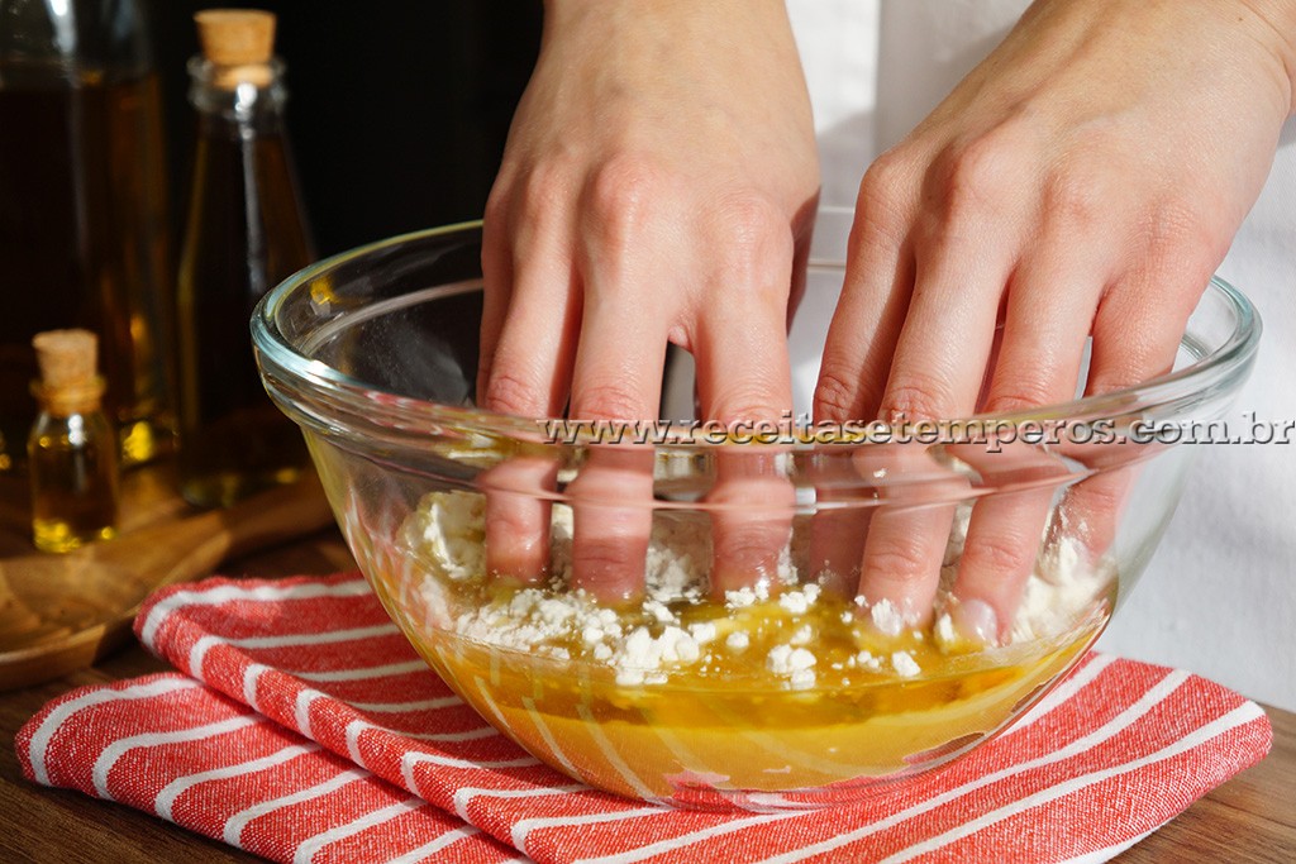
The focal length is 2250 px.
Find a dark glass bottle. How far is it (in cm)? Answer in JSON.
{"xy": [234, 272], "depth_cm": 80.3}
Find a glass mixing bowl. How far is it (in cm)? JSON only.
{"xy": [727, 543], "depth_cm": 53.5}
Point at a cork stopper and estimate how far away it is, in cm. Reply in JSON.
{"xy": [67, 370], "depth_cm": 75.1}
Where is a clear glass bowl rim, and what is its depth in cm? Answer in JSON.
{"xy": [485, 423], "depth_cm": 52.0}
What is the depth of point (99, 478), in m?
0.765
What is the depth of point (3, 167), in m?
0.792
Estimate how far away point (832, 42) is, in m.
0.759
